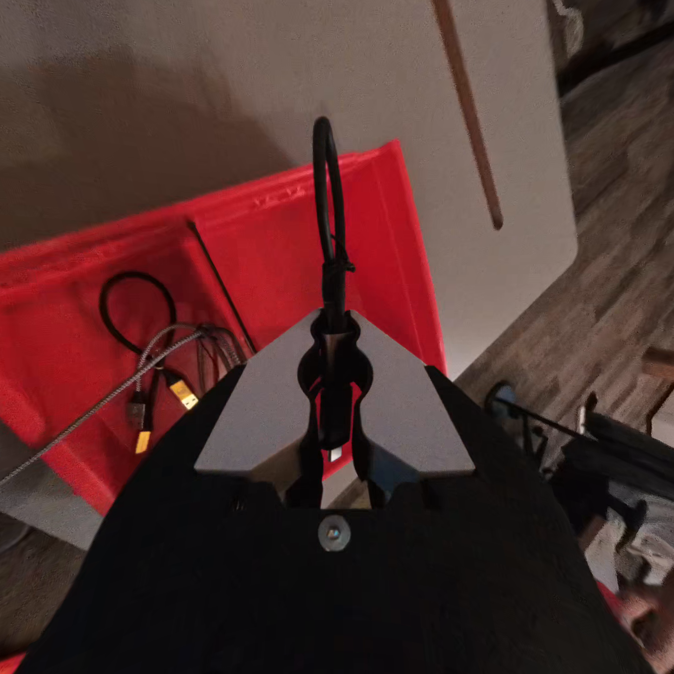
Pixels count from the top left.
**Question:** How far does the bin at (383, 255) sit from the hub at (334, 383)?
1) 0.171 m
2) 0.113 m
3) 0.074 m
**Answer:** 1

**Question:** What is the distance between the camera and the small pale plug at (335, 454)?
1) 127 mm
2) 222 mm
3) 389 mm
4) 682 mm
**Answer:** 1

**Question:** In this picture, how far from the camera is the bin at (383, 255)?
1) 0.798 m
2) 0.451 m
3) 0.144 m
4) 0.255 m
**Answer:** 4

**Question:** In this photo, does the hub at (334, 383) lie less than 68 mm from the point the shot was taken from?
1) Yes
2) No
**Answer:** 2

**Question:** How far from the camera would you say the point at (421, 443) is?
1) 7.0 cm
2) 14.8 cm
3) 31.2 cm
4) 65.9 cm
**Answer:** 1

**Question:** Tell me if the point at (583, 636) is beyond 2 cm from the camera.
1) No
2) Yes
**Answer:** 2

